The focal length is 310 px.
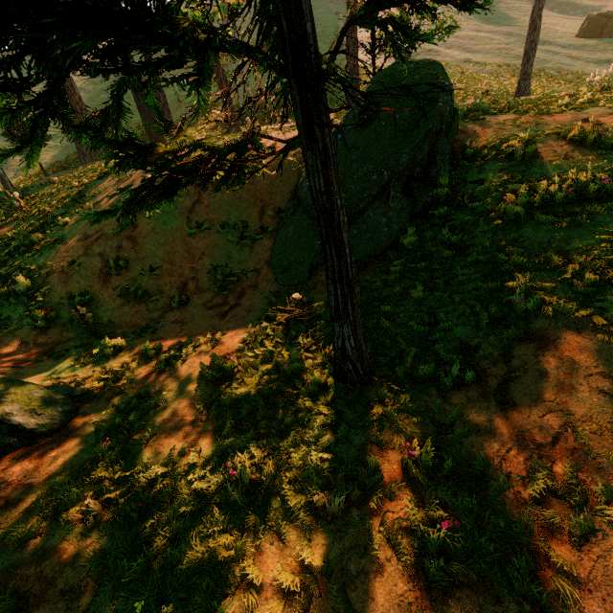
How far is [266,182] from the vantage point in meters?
10.1

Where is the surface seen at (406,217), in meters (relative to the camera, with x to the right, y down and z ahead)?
(2.45, -2.17, 7.49)

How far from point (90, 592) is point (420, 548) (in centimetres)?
340

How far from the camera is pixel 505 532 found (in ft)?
10.0

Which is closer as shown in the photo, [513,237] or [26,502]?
[26,502]

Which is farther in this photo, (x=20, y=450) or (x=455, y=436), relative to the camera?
(x=20, y=450)

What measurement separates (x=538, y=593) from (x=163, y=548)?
12.0 ft

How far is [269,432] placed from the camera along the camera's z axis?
4730 mm

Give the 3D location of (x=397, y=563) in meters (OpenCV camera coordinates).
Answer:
(0.89, 2.54, 3.03)

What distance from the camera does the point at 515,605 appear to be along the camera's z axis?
8.53ft

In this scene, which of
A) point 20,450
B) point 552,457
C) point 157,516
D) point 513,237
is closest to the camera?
point 552,457

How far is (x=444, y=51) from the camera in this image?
31531mm

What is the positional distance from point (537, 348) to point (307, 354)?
385cm

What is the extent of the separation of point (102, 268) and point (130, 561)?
8909mm

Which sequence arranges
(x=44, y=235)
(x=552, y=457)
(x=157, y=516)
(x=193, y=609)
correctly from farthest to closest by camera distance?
(x=44, y=235) > (x=157, y=516) > (x=552, y=457) > (x=193, y=609)

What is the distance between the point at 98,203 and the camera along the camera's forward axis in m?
12.2

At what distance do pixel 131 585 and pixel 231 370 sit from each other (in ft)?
11.1

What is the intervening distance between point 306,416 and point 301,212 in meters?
6.23

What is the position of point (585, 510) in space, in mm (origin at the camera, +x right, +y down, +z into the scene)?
(2660, 1948, 2920)

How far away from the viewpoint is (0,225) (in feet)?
46.3

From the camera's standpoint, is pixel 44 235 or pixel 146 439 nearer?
pixel 146 439

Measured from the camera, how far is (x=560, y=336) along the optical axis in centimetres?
462

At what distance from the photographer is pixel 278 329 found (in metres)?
7.46
